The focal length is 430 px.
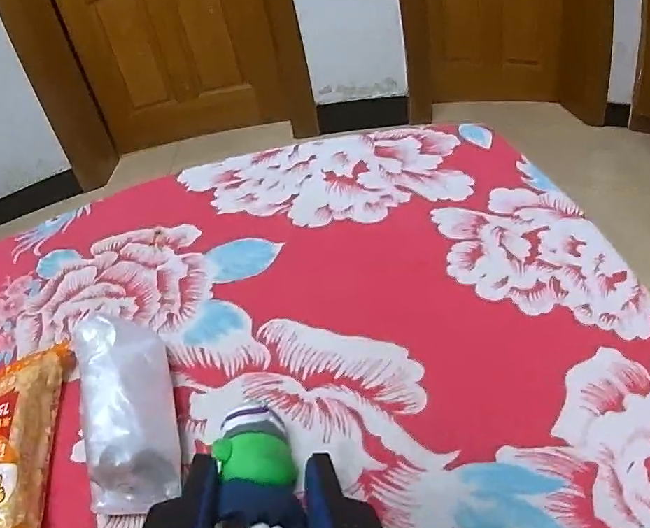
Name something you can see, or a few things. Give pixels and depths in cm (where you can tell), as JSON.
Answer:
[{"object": "clear plastic bag", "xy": [128, 419]}, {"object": "orange snack wrapper", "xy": [9, 468], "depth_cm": 10.7}]

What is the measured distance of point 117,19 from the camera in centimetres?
139.9

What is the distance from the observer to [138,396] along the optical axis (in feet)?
0.389

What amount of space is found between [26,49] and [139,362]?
1667mm

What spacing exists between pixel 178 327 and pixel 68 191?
177.5cm

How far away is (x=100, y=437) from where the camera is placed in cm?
10.4

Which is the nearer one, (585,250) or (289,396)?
(289,396)

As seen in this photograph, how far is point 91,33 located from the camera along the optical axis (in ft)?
4.632

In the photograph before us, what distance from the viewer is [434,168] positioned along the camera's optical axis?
255mm

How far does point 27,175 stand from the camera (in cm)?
149.4

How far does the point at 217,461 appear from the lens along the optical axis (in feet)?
0.348

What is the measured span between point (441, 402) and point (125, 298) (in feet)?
0.503

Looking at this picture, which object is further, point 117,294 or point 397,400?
point 117,294

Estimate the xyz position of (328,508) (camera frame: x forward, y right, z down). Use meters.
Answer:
(0.086, 0.002, 0.055)

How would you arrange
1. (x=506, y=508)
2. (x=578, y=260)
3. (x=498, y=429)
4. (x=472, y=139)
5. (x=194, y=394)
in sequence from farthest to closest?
(x=472, y=139) > (x=578, y=260) > (x=194, y=394) > (x=498, y=429) > (x=506, y=508)

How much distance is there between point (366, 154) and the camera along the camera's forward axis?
0.275 meters

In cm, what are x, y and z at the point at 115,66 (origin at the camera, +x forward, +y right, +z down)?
(153.4, -82.2, -89.1)

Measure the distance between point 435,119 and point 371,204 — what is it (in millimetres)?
1601
